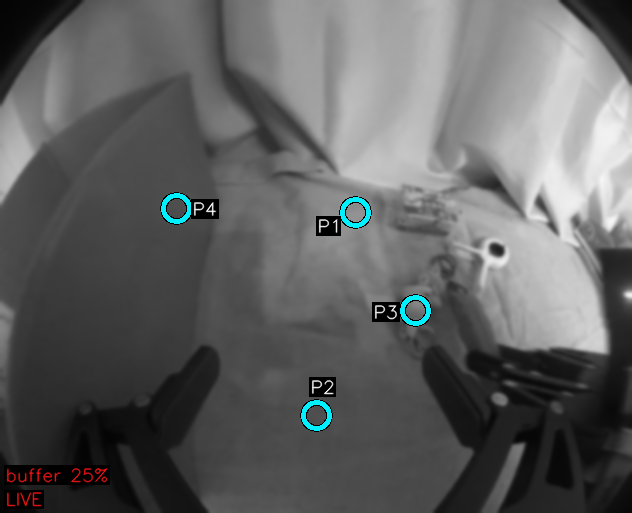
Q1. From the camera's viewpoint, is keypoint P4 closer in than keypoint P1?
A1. yes

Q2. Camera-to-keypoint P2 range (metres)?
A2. 0.176

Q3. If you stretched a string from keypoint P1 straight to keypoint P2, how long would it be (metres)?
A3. 0.219

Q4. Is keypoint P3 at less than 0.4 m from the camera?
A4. yes

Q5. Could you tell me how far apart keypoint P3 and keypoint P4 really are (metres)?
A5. 0.223

